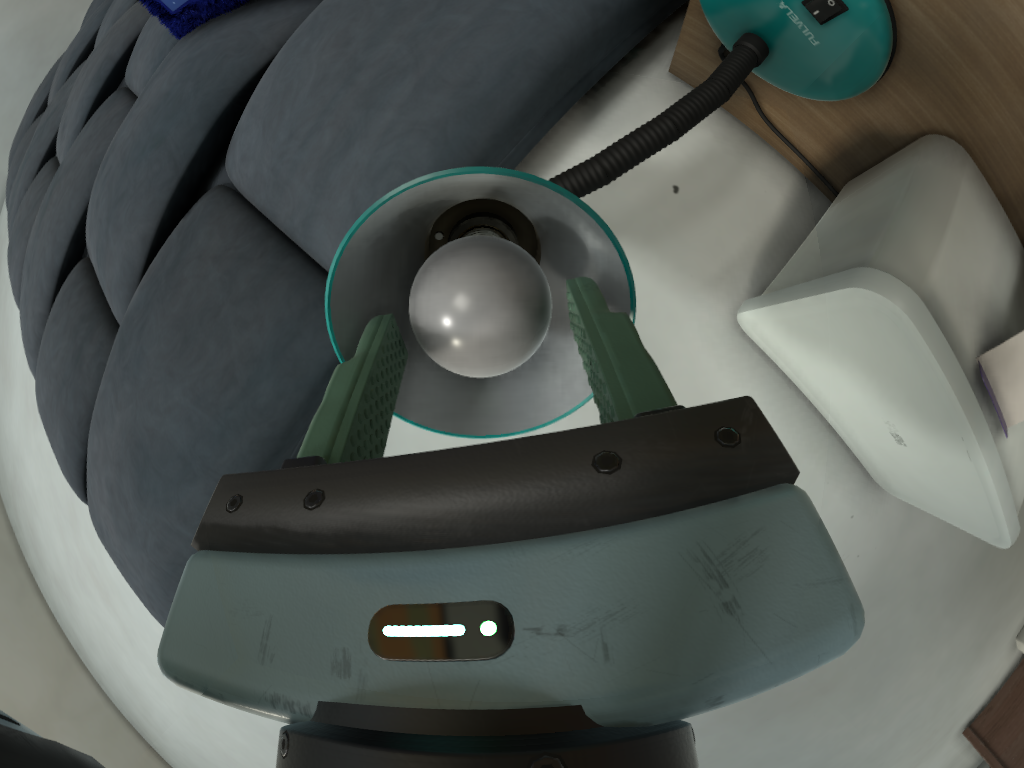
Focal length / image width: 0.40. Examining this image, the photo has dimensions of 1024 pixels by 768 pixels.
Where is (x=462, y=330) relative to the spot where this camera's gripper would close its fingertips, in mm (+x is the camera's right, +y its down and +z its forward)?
(-5, 7, -20)

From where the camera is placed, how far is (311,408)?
11.42 inches

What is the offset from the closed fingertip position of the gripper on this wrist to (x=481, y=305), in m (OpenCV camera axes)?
(0.001, 0.000, -0.023)

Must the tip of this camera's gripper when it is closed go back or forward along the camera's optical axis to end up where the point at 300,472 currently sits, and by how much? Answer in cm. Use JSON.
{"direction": "back", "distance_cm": 8.1}

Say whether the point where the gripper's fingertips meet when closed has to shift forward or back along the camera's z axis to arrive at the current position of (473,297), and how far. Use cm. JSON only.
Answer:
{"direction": "back", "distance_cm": 2.4}

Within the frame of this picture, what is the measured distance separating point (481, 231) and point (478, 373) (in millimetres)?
83

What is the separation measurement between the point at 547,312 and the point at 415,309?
0.047 metres

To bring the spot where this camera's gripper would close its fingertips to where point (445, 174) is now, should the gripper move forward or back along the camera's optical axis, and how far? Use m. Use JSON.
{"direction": "back", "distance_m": 0.044}

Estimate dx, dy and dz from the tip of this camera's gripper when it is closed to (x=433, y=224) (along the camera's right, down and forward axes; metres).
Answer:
(-0.030, -0.058, 0.046)

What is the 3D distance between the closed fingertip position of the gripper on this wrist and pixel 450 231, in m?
0.078

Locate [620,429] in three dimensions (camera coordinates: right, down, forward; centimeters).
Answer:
(1.8, 0.8, 6.5)

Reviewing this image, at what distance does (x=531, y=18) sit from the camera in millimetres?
199

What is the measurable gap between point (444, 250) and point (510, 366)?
0.048 meters

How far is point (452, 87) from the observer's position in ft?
0.701

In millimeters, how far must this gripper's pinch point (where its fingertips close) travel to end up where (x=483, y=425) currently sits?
52

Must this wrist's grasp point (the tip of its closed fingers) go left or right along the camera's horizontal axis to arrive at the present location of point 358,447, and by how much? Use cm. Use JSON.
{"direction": "left", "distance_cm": 2.9}

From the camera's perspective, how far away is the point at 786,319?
213mm

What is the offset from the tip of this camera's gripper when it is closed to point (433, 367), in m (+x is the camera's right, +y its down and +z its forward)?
(-0.026, 0.017, 0.039)

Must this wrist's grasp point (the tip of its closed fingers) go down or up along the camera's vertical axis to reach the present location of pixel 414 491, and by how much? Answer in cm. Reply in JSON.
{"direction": "down", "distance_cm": 4.2}

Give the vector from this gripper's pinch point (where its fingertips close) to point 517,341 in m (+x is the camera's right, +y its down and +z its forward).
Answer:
(0.013, 0.010, -0.014)
